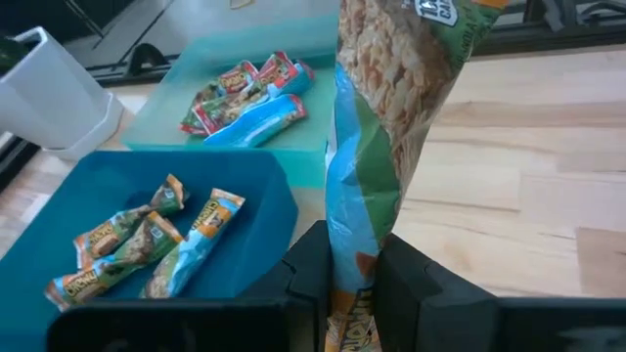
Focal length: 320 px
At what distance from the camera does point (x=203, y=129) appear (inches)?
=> 15.7 in.
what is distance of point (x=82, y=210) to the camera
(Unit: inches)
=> 13.6 in.
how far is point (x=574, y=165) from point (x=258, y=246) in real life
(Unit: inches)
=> 9.5 in.
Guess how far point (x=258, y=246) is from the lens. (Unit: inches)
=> 8.8 in.
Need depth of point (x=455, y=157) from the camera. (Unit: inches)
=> 10.7 in.
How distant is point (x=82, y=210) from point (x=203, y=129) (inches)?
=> 6.3 in.
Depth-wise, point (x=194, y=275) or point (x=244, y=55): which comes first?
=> Point (x=194, y=275).
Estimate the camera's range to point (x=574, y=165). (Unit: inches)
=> 9.2 in.
